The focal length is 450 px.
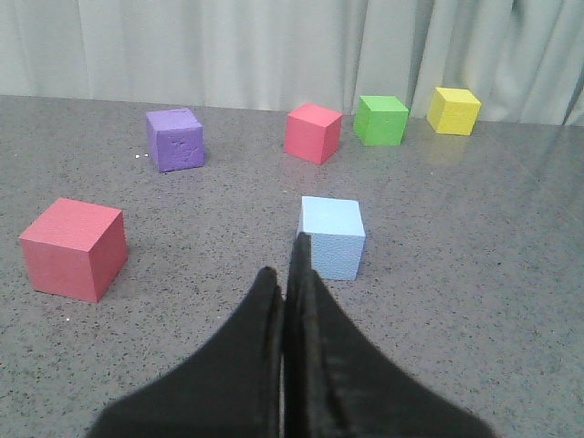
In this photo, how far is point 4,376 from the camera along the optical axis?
13.07 inches

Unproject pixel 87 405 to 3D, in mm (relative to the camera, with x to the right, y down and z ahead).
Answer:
(-146, 147, 320)

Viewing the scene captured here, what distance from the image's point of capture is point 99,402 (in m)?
0.323

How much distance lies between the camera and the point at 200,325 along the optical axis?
1.272ft

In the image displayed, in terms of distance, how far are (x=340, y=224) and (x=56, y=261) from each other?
0.822ft

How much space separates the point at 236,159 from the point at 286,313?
52.6cm

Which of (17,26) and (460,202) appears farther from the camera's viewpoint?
(17,26)

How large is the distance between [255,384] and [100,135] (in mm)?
651

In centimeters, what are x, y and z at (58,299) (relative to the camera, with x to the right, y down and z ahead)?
(-20.5, 8.8, 39.5)

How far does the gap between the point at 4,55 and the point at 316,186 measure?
529mm

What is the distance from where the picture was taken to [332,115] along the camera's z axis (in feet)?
2.098

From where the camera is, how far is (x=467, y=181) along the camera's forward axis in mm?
644

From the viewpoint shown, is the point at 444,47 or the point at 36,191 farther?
the point at 444,47

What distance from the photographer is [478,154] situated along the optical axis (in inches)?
28.36

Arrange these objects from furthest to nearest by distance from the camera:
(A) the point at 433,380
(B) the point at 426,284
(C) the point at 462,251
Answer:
(C) the point at 462,251
(B) the point at 426,284
(A) the point at 433,380

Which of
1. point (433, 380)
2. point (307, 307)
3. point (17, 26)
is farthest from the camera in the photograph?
point (17, 26)

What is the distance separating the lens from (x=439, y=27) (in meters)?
0.730

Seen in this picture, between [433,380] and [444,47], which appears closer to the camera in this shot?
[433,380]

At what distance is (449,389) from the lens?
14.23 inches

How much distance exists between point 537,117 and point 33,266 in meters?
0.856

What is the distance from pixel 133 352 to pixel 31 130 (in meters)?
0.426

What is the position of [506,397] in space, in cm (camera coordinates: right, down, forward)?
(17.1, 15.8, 36.0)

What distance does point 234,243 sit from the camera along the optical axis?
1.579 ft
